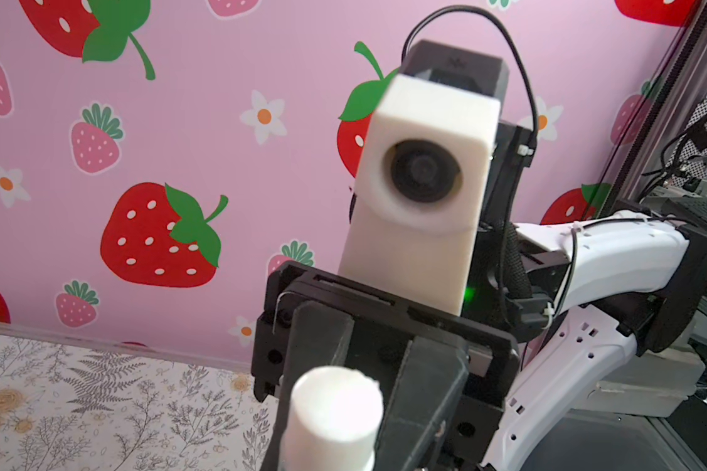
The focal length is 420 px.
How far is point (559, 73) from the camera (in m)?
0.542
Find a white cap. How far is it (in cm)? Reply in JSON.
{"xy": [327, 456], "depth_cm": 7.6}
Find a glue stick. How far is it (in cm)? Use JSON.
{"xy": [335, 412], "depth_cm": 7.8}
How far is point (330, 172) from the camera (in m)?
0.589
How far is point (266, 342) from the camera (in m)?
0.179
